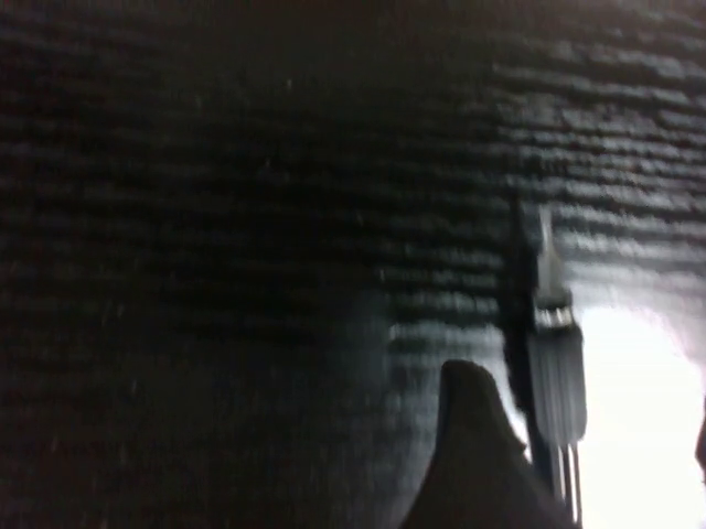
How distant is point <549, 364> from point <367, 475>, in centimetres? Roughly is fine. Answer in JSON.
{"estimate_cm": 4}
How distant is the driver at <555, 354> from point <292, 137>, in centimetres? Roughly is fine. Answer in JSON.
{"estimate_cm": 7}
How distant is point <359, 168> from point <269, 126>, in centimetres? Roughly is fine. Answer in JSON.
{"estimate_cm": 2}
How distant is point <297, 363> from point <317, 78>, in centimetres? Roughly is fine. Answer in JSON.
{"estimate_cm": 5}
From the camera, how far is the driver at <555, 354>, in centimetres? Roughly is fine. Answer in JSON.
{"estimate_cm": 13}
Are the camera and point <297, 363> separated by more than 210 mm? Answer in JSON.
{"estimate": false}
